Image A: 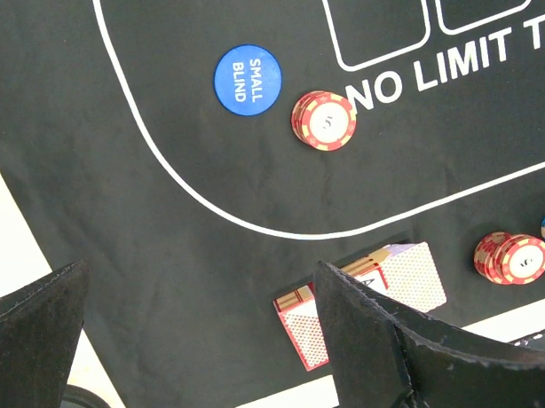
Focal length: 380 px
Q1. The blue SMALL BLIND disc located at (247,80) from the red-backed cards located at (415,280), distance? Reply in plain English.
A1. Best guess: 20.9 centimeters.

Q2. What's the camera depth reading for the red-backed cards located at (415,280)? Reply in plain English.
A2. It's 31.1 centimeters away.

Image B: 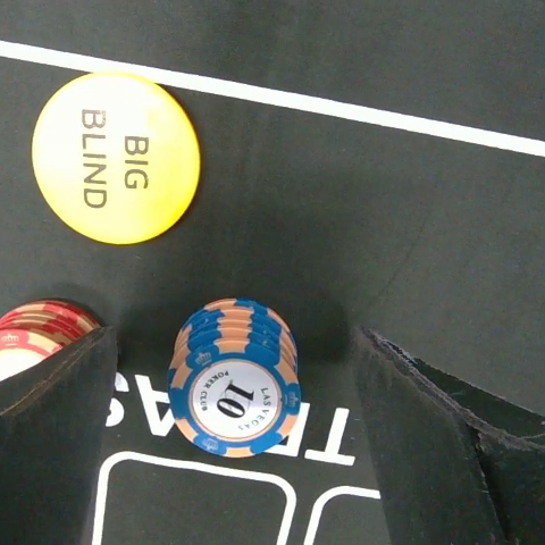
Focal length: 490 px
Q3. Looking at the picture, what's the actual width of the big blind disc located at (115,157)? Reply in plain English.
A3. 4.8 centimeters, roughly.

